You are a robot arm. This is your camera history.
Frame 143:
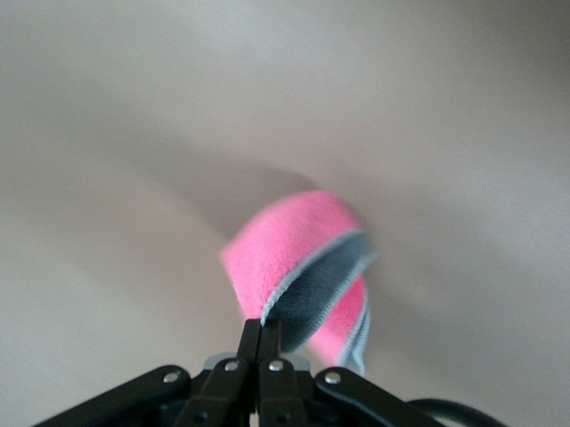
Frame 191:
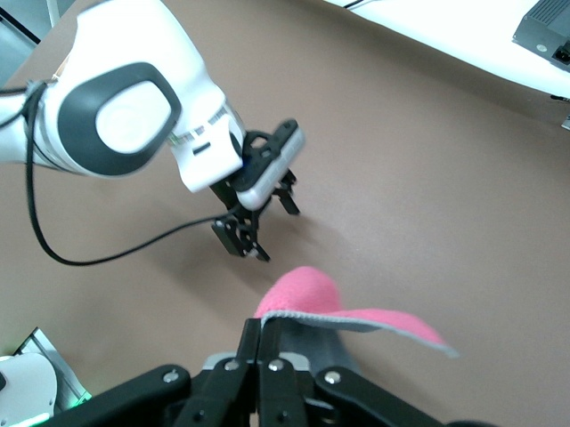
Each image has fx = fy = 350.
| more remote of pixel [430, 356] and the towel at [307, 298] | Pixel [430, 356] |
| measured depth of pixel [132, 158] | 32.0 cm |
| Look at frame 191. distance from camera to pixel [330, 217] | 62.4 cm |
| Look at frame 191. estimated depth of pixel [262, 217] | 65.3 cm |
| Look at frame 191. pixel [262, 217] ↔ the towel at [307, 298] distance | 45.1 cm |
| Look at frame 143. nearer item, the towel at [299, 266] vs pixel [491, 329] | The towel at [299, 266] |
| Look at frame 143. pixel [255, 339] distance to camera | 13.9 cm |
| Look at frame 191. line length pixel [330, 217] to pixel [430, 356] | 27.6 cm |
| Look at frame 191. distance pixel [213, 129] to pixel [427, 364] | 46.7 cm |
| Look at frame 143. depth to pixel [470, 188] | 29.7 cm |
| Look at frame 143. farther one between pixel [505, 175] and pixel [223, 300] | Pixel [223, 300] |
